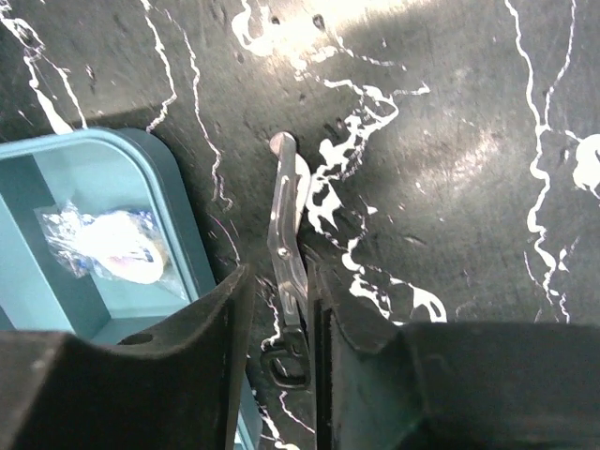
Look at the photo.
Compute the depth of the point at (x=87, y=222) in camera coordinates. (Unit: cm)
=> Approx. 16.4 cm.
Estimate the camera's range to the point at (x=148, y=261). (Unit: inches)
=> Approx. 6.8 in.
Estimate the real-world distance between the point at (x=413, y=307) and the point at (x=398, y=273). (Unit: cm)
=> Approx. 2.1 cm.
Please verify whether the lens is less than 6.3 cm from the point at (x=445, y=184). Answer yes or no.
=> No.
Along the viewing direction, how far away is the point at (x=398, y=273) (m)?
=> Approx. 0.174 m.
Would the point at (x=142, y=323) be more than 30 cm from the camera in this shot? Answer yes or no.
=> No.
